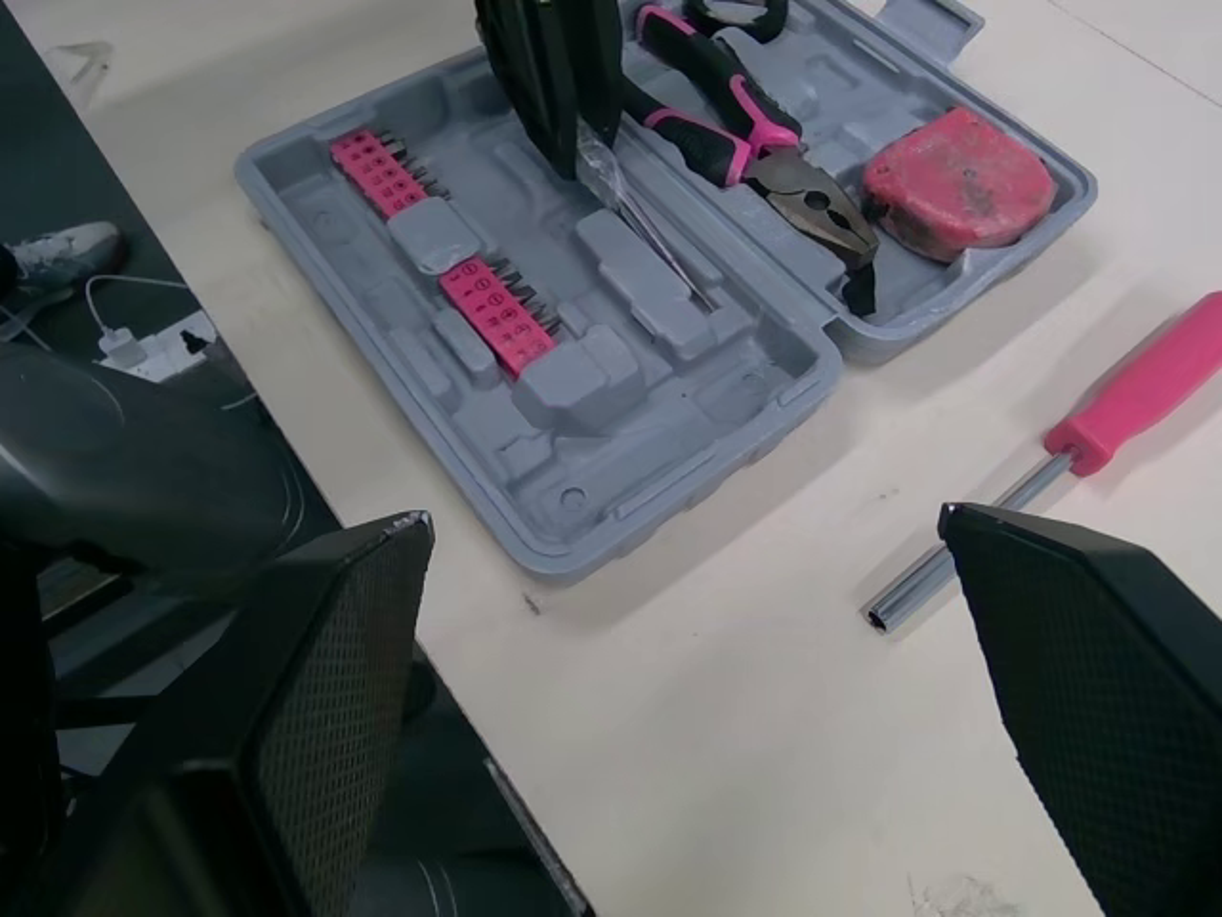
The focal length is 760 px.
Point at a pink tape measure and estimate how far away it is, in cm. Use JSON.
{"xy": [955, 176], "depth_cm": 26.7}
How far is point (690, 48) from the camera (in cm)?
30.7
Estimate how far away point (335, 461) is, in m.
0.237
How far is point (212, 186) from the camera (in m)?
0.293
